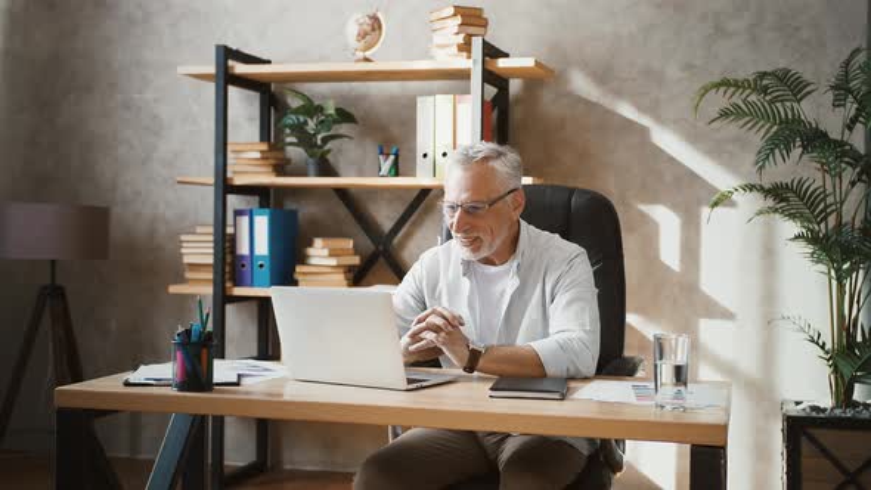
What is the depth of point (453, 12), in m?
3.803
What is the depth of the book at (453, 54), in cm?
382.2
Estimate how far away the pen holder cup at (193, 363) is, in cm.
203.9
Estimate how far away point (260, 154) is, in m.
4.090
